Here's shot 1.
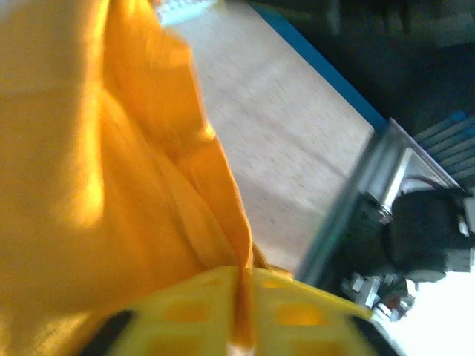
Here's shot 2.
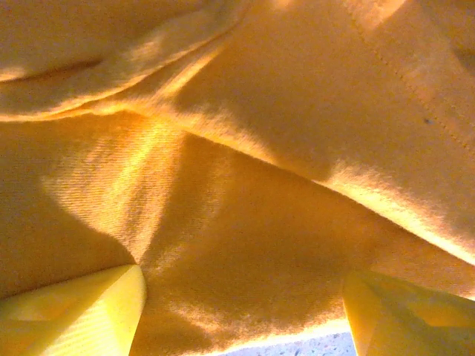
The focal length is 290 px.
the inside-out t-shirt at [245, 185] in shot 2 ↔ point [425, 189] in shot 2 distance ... 0.060 m.
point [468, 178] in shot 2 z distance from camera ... 0.101 m.
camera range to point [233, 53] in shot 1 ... 0.449 m.
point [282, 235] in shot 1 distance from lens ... 0.356 m.
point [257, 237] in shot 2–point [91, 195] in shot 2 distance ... 0.052 m.
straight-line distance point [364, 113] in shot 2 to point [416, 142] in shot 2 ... 0.022 m.
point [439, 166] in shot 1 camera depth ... 0.572 m.
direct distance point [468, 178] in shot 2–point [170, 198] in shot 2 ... 0.103 m.
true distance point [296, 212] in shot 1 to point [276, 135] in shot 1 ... 0.117 m.
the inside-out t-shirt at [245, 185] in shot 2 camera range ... 0.095 m.
